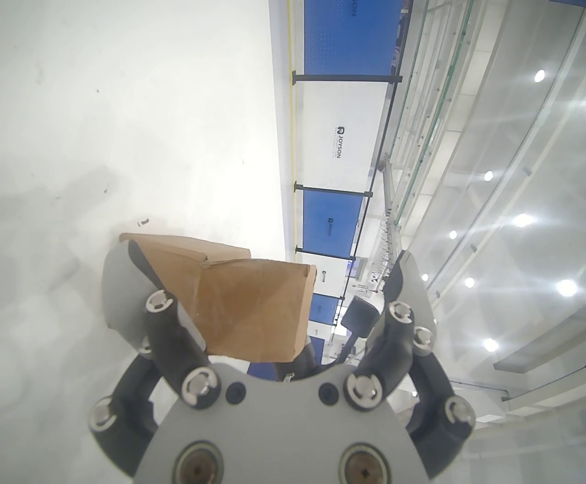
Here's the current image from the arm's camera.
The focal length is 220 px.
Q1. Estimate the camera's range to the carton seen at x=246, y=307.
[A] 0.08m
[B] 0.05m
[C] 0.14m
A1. [C] 0.14m

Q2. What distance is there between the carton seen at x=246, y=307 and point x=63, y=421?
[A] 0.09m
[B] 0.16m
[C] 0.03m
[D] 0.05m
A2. [B] 0.16m

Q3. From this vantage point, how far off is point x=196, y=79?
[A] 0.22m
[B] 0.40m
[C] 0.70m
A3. [A] 0.22m

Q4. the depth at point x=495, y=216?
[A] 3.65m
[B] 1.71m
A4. [A] 3.65m

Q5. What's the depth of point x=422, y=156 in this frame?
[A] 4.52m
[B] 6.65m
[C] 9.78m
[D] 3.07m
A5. [A] 4.52m

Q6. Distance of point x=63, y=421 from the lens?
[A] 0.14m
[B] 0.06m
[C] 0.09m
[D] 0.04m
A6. [A] 0.14m

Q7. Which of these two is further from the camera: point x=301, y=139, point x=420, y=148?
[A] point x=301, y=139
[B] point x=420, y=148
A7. [B] point x=420, y=148

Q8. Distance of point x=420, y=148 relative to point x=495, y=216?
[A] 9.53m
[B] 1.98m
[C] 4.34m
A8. [B] 1.98m

